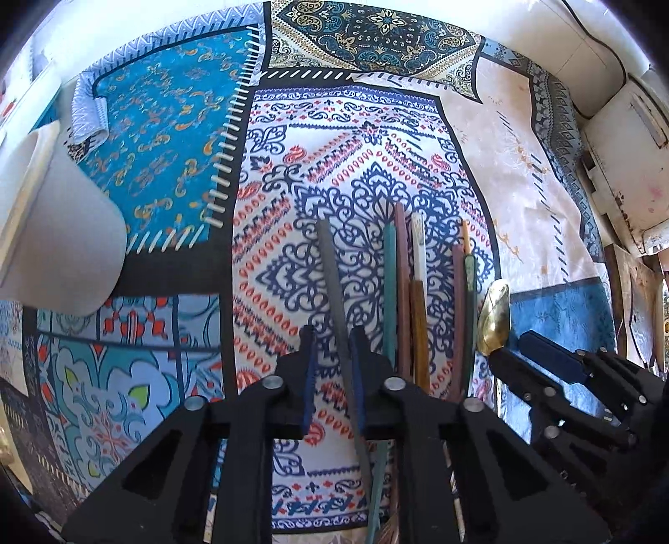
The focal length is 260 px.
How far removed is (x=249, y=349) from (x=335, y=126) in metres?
0.159

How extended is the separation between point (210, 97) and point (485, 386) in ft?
0.988

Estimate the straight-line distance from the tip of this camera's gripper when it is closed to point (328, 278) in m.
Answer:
0.031

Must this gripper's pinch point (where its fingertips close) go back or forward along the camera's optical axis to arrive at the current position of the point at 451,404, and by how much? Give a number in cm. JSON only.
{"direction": "back", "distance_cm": 6.3}

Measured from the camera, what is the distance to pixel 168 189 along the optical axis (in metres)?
0.137

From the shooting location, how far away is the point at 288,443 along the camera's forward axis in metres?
0.110

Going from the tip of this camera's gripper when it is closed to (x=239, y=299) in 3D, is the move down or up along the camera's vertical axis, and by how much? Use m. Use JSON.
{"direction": "up", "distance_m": 0.019}

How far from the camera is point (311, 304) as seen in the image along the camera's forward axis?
13.2 cm

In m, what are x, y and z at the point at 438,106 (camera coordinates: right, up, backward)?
(0.097, 0.154, -0.192)

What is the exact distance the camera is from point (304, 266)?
136 mm

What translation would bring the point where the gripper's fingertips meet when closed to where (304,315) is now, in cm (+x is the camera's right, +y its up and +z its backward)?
(-1.6, 1.1, 0.1)

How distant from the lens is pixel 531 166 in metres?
0.190

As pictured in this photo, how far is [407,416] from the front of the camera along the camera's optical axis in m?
0.063

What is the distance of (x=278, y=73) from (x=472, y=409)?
0.269 m

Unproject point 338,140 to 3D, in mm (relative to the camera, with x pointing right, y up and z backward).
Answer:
(3, 89, -162)

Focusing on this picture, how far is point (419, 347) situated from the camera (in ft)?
0.404

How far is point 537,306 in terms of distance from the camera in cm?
15.1

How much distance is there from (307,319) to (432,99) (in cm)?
22.3

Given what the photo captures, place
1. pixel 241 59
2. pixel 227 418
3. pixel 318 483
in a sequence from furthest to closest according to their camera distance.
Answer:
pixel 241 59 > pixel 318 483 > pixel 227 418

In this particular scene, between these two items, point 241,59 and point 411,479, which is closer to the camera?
point 411,479

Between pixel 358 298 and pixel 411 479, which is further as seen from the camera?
pixel 358 298

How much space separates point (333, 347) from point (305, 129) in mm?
145

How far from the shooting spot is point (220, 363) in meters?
0.117

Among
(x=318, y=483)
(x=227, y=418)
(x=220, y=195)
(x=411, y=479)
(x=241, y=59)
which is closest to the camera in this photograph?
(x=411, y=479)

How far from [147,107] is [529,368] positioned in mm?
349

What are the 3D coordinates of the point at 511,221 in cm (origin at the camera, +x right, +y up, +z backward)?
(13.8, 3.8, -16.5)
